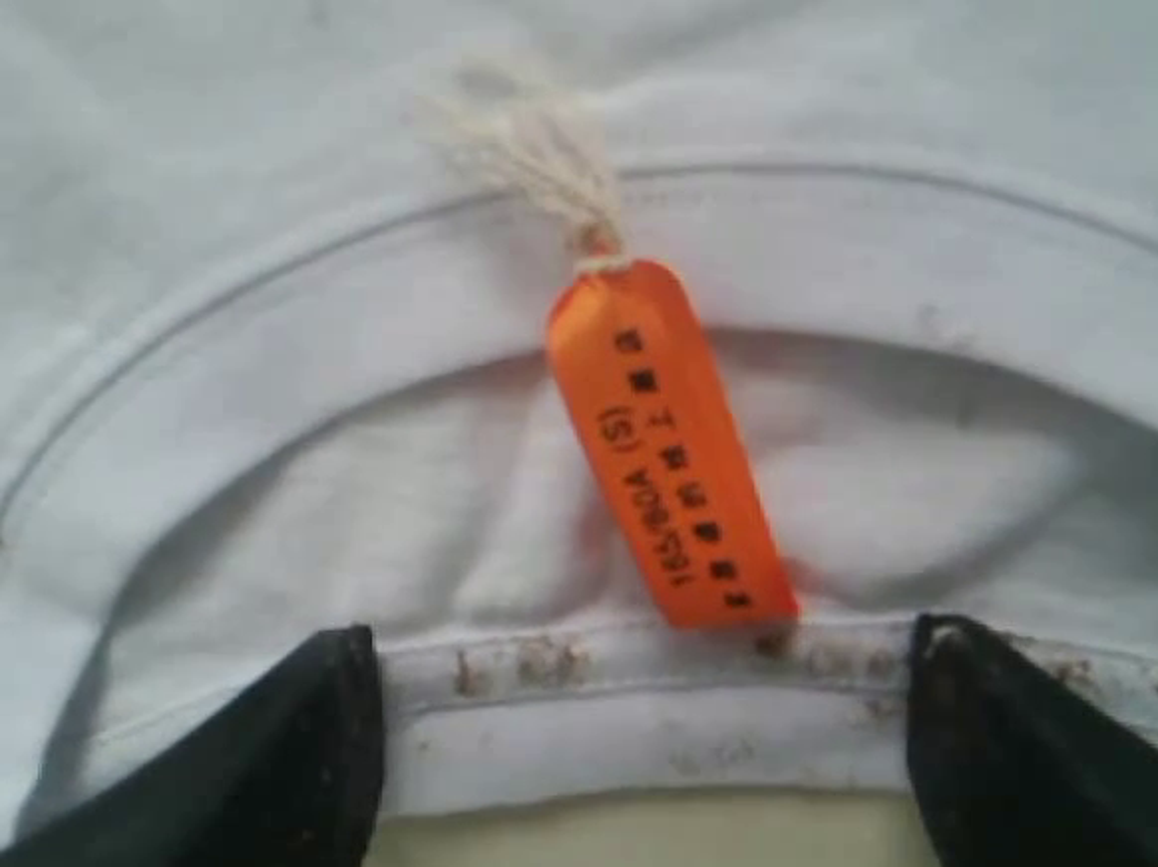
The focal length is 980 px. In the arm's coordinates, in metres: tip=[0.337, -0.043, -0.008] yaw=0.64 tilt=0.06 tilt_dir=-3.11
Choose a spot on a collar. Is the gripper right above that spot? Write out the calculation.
Collar: at (659, 708)
Where the gripper would land: (648, 661)
Offset right in the image: about 0.002 m
Offset up in the image: about -0.008 m
Image right, in the arm's axes = (cos(yaw), sin(yaw)) = (cos(0.64), sin(0.64)) = (0.802, 0.597)
Image up, in the arm's axes = (-sin(yaw), cos(yaw)) = (-0.597, 0.802)
Move = offset right * image right + offset up * image up = 0.002 * (0.802, 0.597) + (-0.008) * (-0.597, 0.802) = (0.006, -0.005) m
Goal = tip + move = (0.337, -0.043) + (0.006, -0.005) = (0.343, -0.048) m
Length of the move = sqrt(0.006^2 + (-0.005)^2) = 0.008 m
Lined up (within 0.02 m)? 0.008 < 0.02, so yes
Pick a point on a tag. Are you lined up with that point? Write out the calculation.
Tag: at (667, 448)
Where the gripper would land: (648, 661)
Offset right in the image: about 0.002 m
Offset up in the image: about 0.032 m
Image right, in the arm's axes = (cos(yaw), sin(yaw)) = (cos(0.64), sin(0.64)) = (0.802, 0.597)
Image up, in the arm's axes = (-sin(yaw), cos(yaw)) = (-0.597, 0.802)
Move = offset right * image right + offset up * image up = 0.002 * (0.802, 0.597) + 0.032 * (-0.597, 0.802) = (-0.017, 0.027) m
Goal = tip + move = (0.337, -0.043) + (-0.017, 0.027) = (0.320, -0.016) m
Length of the move = sqrt((-0.017)^2 + 0.027^2) = 0.032 m
Lined up (within 0.02 m)? 0.032 >= 0.02, so no
